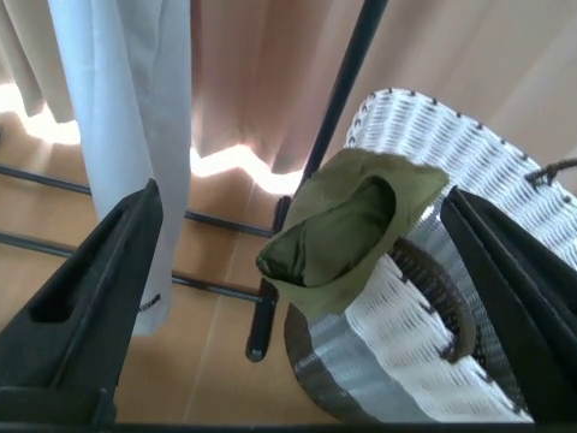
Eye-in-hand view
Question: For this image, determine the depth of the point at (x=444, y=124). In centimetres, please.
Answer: 58.4cm.

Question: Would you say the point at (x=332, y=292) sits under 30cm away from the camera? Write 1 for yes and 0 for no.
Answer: 0

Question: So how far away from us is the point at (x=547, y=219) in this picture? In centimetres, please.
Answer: 56.0cm.

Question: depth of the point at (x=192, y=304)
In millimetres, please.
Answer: 760mm.

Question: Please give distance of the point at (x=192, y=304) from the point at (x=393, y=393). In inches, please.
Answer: 16.1in.

